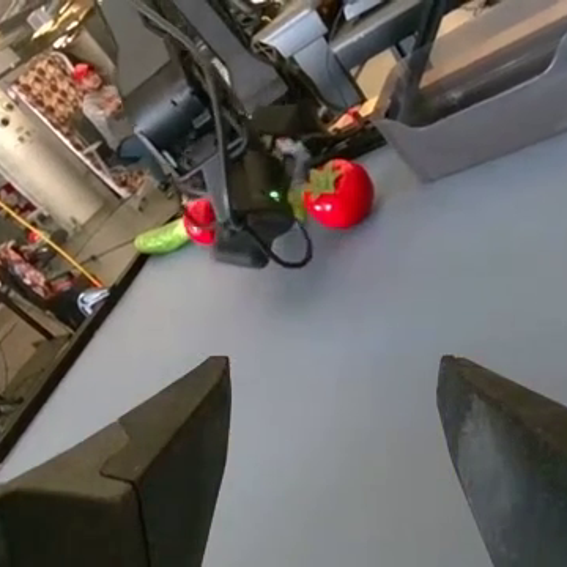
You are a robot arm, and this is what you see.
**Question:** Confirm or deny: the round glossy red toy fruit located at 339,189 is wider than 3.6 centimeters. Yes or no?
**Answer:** yes

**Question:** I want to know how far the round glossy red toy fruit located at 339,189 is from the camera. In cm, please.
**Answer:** about 50.6 centimeters

